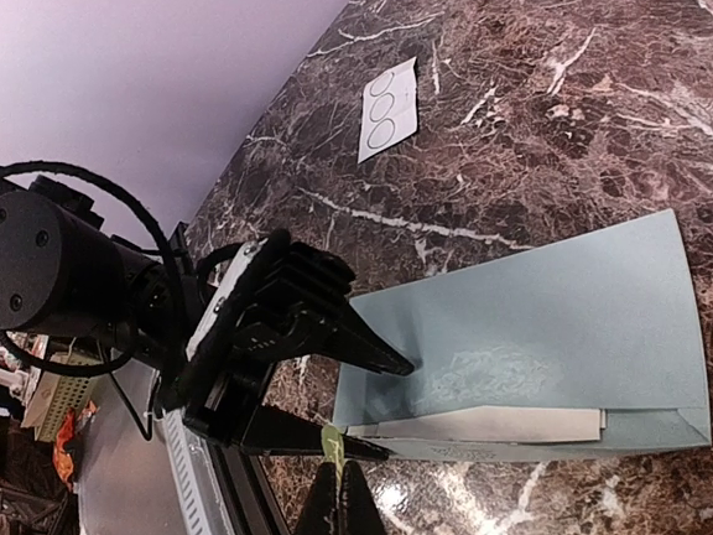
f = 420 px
Operator: What's the camera depth reading for point (496, 307)? Answer in a sentence.
Robot: I'd estimate 223 millimetres.
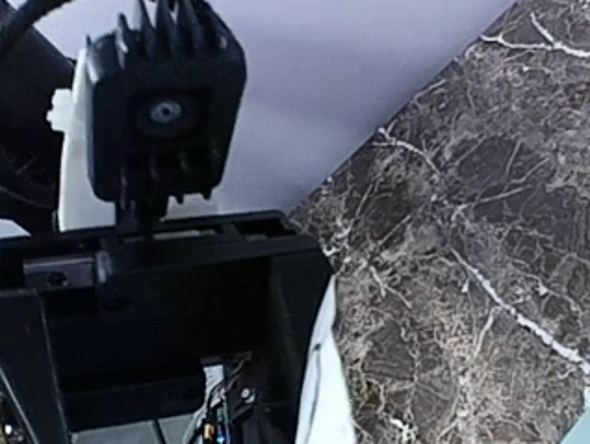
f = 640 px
Operator: What's the camera depth reading for point (488, 443)? Answer in a sentence.
Robot: I'd estimate 368 millimetres.
